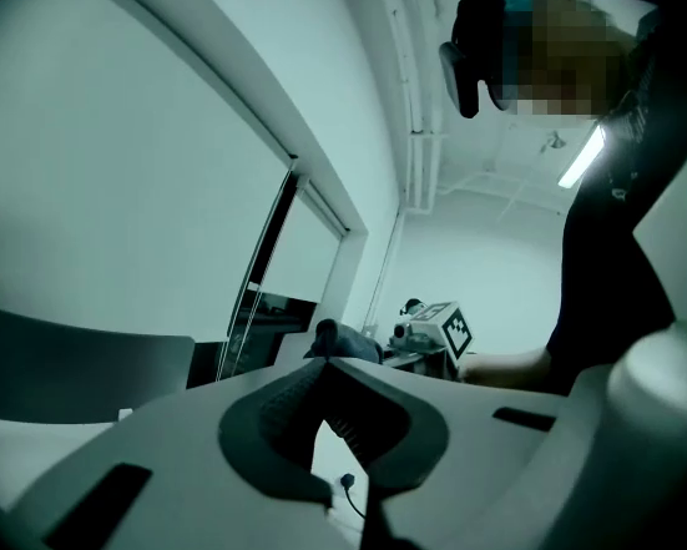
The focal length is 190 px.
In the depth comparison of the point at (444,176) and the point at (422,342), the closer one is the point at (422,342).
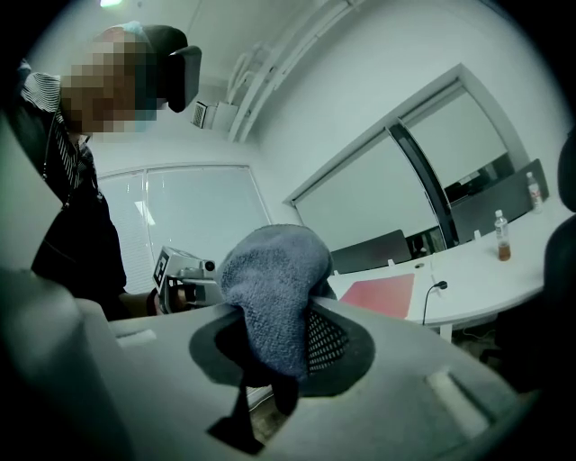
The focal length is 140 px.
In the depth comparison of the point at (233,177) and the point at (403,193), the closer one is the point at (403,193).
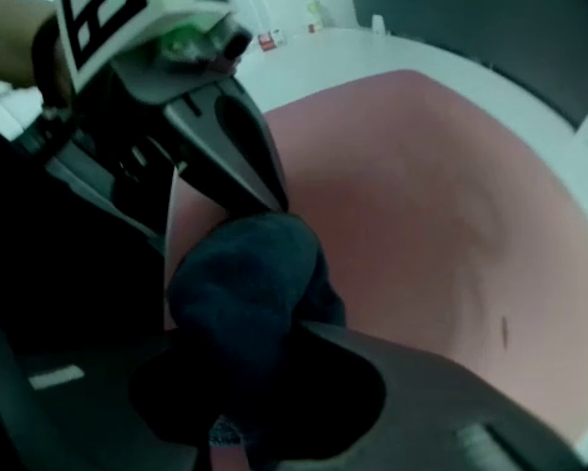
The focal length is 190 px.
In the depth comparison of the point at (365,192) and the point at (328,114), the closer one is the point at (365,192).
